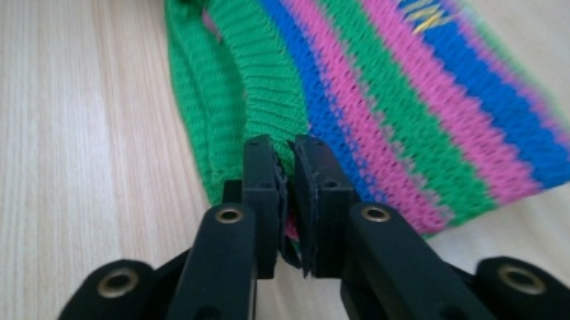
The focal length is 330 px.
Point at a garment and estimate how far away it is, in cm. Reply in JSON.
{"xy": [331, 49], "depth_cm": 13.0}
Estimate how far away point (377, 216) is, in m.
0.069
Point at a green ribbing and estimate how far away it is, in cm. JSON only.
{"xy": [446, 171], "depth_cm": 9.1}
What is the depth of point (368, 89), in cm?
11.3
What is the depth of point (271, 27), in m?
0.149
